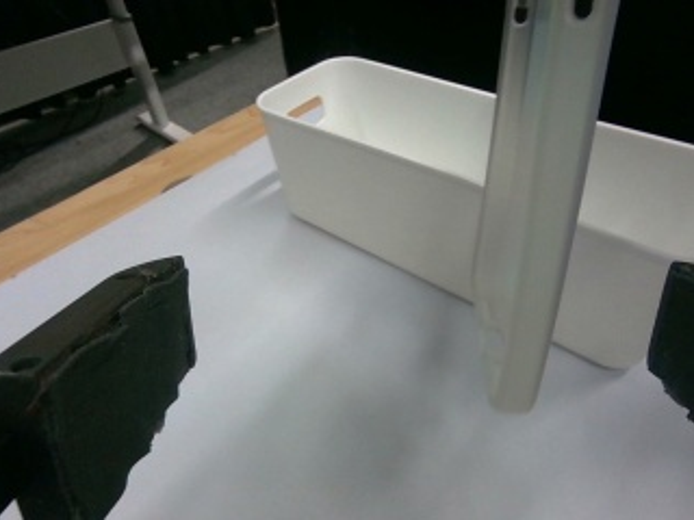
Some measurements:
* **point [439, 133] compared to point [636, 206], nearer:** Point [636, 206]
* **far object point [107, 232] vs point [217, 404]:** Point [107, 232]
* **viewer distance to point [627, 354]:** 23.5 cm
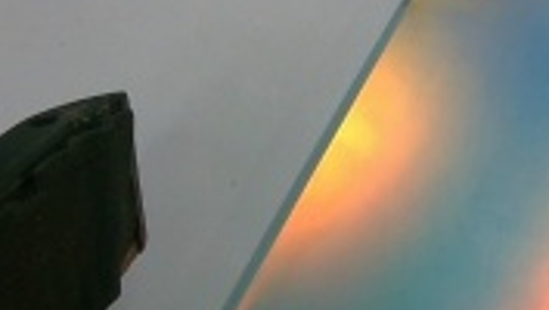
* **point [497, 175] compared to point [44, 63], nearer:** Point [497, 175]
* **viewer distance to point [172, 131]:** 15.5 cm
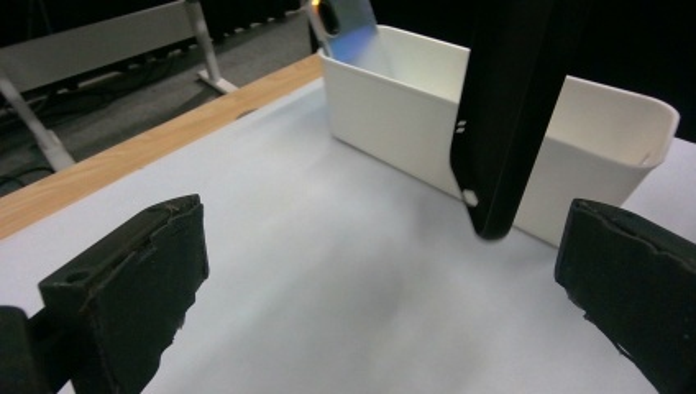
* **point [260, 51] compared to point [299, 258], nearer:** Point [299, 258]
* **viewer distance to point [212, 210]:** 32.1 cm
